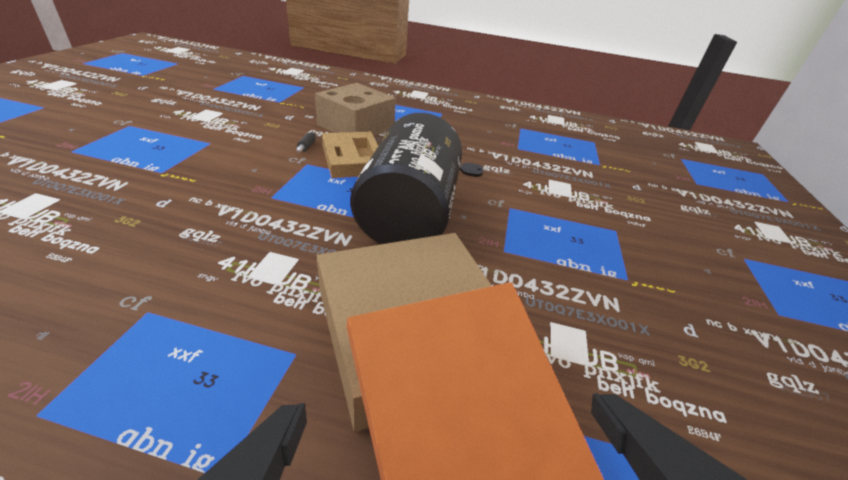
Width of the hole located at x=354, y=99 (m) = 0.026
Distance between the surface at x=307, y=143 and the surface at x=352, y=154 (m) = 0.058
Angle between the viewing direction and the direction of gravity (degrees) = 52
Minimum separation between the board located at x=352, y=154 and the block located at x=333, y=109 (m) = 0.004
